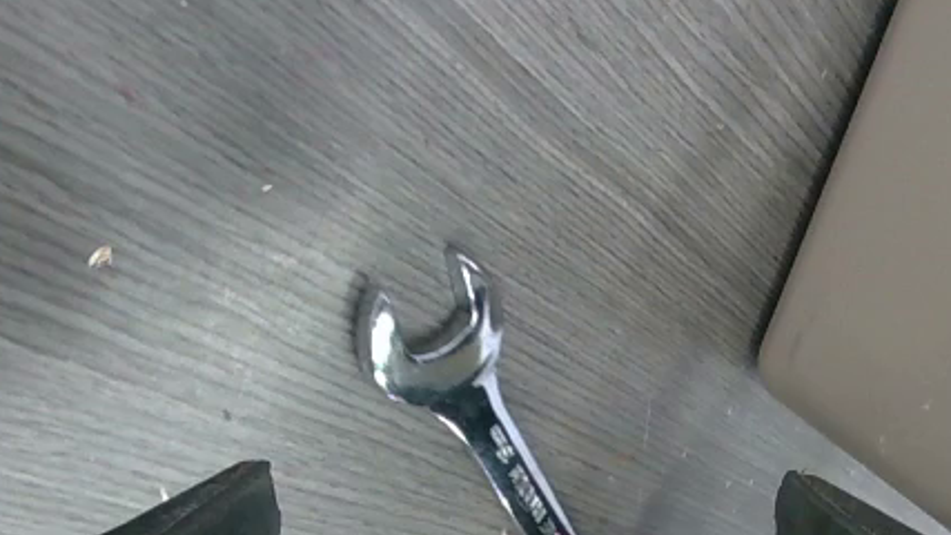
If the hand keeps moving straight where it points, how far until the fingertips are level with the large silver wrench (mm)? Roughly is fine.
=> 62 mm
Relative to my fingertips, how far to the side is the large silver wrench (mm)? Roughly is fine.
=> 22 mm to the left
